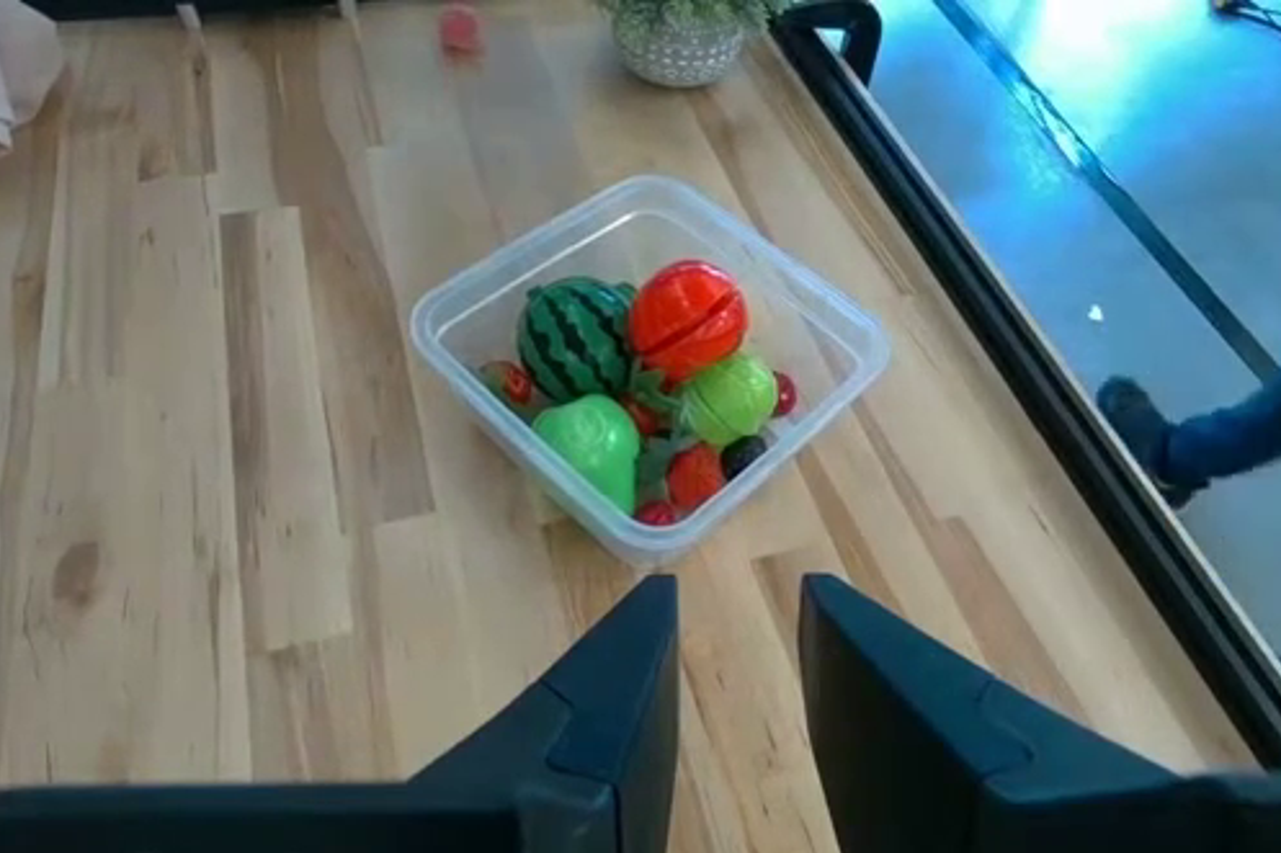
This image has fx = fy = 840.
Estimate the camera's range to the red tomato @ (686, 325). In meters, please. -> 0.375 meters
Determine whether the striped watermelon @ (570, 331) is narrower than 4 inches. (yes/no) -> yes
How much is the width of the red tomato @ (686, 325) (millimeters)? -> 55 millimeters
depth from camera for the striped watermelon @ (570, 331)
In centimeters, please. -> 39.3 centimeters
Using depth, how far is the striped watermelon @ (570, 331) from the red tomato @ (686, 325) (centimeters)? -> 5.7 centimeters
